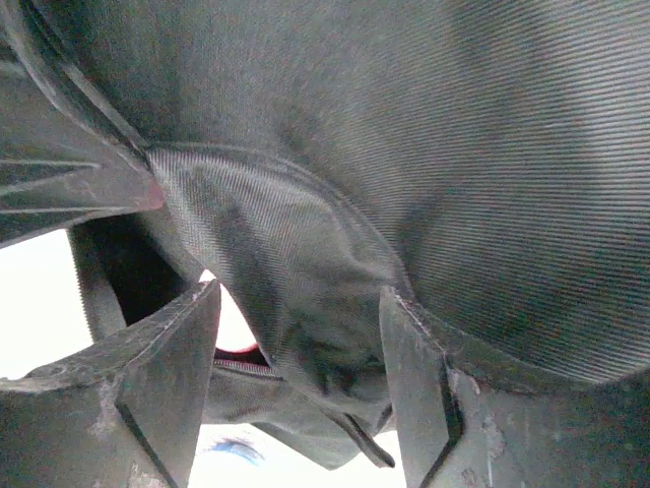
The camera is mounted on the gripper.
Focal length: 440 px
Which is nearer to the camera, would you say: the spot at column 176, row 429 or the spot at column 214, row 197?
spot at column 176, row 429
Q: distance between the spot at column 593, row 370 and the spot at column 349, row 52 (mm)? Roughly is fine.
114
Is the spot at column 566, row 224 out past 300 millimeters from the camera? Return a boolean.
False
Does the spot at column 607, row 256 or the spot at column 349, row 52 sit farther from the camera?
spot at column 349, row 52
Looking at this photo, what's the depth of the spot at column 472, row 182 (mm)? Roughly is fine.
132
